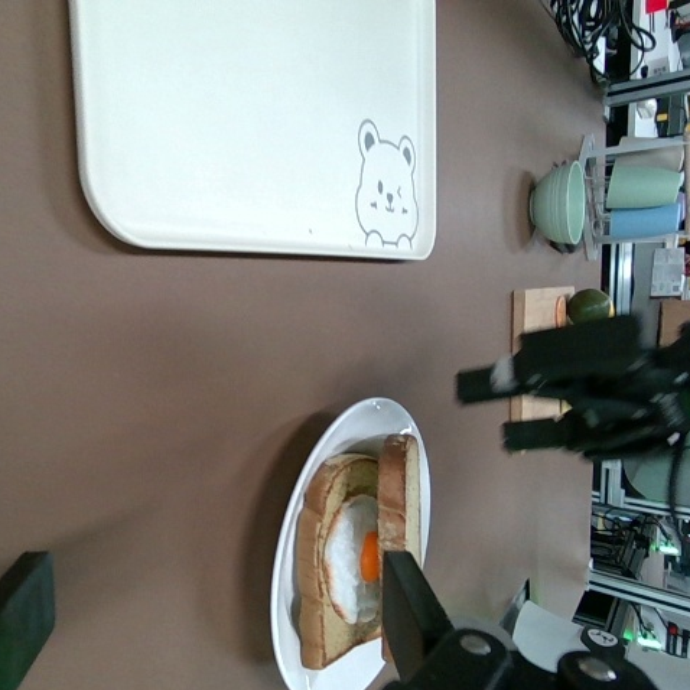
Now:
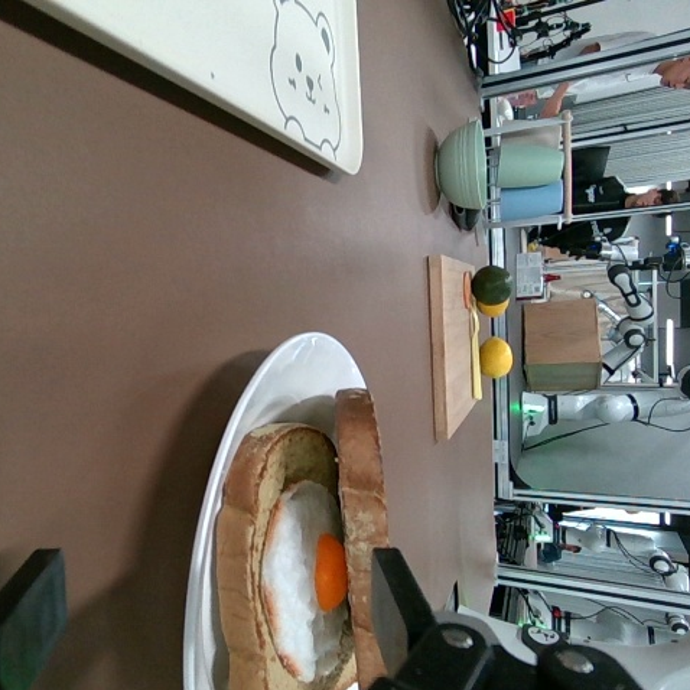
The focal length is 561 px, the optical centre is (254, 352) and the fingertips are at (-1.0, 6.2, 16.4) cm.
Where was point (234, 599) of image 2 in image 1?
[306, 566]
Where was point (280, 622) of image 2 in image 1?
[334, 584]
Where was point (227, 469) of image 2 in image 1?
[307, 485]
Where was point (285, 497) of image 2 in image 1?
[344, 505]
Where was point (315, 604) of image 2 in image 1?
[359, 576]
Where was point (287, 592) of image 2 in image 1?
[340, 566]
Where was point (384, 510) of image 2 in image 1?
[404, 522]
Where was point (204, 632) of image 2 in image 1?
[286, 584]
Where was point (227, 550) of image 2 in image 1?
[304, 536]
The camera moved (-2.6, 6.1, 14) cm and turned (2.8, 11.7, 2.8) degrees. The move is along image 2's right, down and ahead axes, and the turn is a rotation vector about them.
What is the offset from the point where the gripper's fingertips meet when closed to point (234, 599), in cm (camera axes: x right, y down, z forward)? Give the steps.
In image 1: (306, 566)
Lens distortion: small
Without the rotation = (306, 566) rotated by (-2.8, -11.7, -2.8) degrees = (202, 598)
Disparity in x = 202 - 234 = -32 px
Pixels from centre = 202 - 254 = -52 px
Depth = (focal length × move right - pixels from centre × move ahead) / disparity = (561 × (-2.6) - (-52) × 14) / (-32) = (-1458.6 - (-728)) / (-32) = -730.6 / (-32) = 22.8 cm
Right of the camera = (x - centre x) × depth / focal length = (234 - 254) × 22.8 / 561 = -0.8 cm
Down from the camera = (y - centre y) × depth / focal length = (599 - 352) × 22.8 / 561 = 10.0 cm
From the fingertips = (right, down, depth) - fingertips = (-0.8, 10.0, 22.8) - (-1.0, 6.2, 16.4) = (0.2, 3.8, 6.4) cm
Would closing now pinch that exact spot? no
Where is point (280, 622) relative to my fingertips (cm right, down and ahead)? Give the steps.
In image 1: (334, 584)
Lens distortion: small
Without the rotation = (334, 584) rotated by (-2.8, -11.7, -2.8) degrees = (231, 613)
Disparity in x = 231 - 280 = -49 px
Pixels from centre = 231 - 254 = -23 px
Depth = (focal length × move right - pixels from centre × move ahead) / disparity = (561 × (-2.6) - (-23) × 14) / (-49) = (-1458.6 - (-322)) / (-49) = -1136.6 / (-49) = 23.2 cm
Right of the camera = (x - centre x) × depth / focal length = (280 - 254) × 23.2 / 561 = 1.1 cm
Down from the camera = (y - centre y) × depth / focal length = (622 - 352) × 23.2 / 561 = 11.2 cm
From the fingertips = (right, down, depth) - fingertips = (1.1, 11.2, 23.2) - (-1.0, 6.2, 16.4) = (2.1, 5.0, 6.8) cm
Would closing now pinch that exact spot? no
